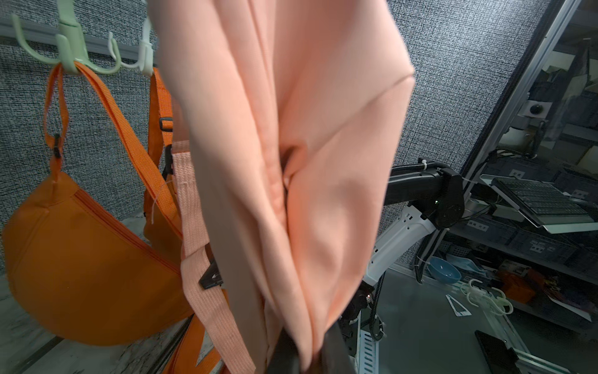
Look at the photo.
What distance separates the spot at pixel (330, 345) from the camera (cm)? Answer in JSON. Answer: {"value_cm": 6.7}
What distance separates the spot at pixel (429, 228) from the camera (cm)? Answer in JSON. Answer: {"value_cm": 43.9}
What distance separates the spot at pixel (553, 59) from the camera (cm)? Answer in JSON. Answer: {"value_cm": 51.5}
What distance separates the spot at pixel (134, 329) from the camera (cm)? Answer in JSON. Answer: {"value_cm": 38.2}
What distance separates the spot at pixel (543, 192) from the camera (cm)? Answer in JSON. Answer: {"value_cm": 58.7}
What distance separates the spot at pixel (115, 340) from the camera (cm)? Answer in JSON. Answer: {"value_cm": 37.5}
